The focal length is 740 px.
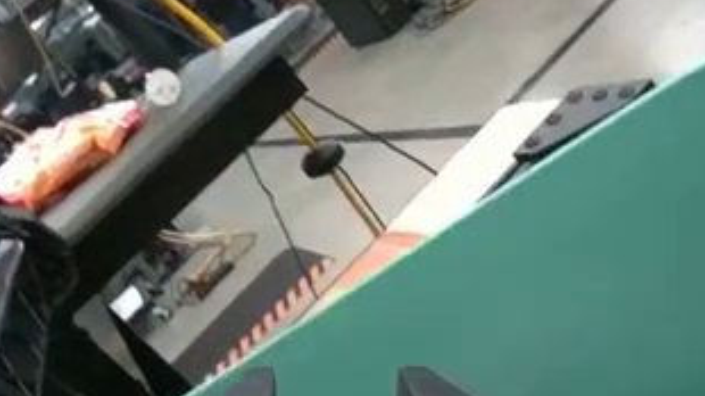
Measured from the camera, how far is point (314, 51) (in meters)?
5.215

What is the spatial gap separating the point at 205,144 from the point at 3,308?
0.272 metres

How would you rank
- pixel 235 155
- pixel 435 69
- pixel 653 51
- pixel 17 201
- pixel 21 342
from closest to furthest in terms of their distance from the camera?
1. pixel 21 342
2. pixel 235 155
3. pixel 17 201
4. pixel 653 51
5. pixel 435 69

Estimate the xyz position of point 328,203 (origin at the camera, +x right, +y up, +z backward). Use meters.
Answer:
(-0.111, -0.030, -3.105)

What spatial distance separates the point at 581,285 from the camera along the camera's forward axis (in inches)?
8.66

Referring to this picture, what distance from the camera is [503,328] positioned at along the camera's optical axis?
0.740 feet

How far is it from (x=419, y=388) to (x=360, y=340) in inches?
5.24

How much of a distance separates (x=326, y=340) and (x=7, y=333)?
249 mm

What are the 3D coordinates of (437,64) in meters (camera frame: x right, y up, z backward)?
(0.387, 0.619, -3.623)

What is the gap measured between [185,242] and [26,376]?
3349 mm

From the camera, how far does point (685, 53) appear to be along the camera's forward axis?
7.358ft

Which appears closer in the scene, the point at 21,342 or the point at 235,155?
the point at 21,342

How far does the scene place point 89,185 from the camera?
0.682m

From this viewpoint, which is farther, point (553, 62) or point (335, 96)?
point (335, 96)

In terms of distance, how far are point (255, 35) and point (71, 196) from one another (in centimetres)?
23.6

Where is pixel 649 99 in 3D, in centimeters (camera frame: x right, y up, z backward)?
(7.5, 2.5, -19.9)

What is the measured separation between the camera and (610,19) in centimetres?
276.5

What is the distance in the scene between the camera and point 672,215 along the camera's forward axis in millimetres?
210

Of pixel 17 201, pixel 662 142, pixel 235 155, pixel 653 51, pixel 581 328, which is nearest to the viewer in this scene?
pixel 662 142

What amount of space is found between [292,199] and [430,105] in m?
0.750

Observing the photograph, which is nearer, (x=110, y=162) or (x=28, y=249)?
(x=28, y=249)

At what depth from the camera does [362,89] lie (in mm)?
4129

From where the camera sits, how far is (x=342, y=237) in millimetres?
2742
